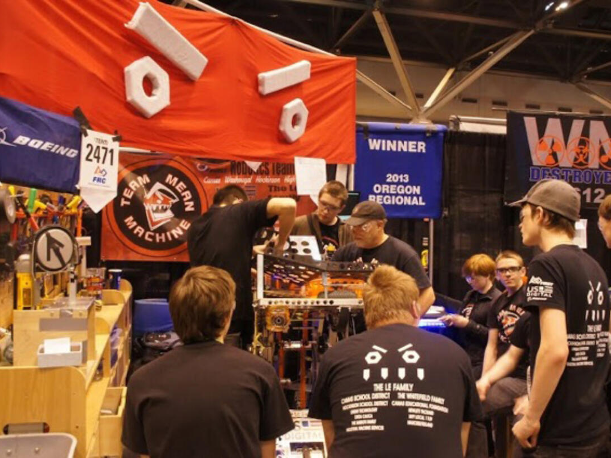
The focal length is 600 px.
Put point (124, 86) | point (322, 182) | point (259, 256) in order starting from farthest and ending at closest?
point (322, 182), point (124, 86), point (259, 256)

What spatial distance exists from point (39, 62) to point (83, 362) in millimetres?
1429

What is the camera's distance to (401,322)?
6.51 ft

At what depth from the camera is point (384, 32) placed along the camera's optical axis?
22.2 ft

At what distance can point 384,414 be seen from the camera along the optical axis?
5.91ft

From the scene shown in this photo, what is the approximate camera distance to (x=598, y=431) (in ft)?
7.06

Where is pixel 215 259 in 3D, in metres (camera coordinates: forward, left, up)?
(3.19, 0.48, -0.16)

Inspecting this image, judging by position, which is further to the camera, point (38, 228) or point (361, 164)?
point (361, 164)

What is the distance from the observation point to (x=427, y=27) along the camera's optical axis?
8598mm

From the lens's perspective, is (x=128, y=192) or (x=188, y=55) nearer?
(x=188, y=55)

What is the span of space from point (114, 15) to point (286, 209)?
1.35 meters

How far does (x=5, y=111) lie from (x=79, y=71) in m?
0.49

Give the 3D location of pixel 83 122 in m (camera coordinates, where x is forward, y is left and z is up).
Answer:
(3.00, 1.10, 0.53)

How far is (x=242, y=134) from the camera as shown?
149 inches

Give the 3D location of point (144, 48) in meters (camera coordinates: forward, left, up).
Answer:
(3.31, 0.88, 0.99)

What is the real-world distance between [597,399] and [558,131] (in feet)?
11.7

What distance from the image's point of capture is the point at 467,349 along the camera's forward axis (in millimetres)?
4107

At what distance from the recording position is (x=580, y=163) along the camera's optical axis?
17.2 feet

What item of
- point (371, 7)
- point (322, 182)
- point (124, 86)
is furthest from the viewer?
point (371, 7)

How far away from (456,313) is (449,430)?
119 inches

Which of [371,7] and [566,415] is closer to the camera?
[566,415]

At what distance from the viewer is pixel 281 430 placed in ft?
6.07

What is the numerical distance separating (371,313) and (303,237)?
121cm
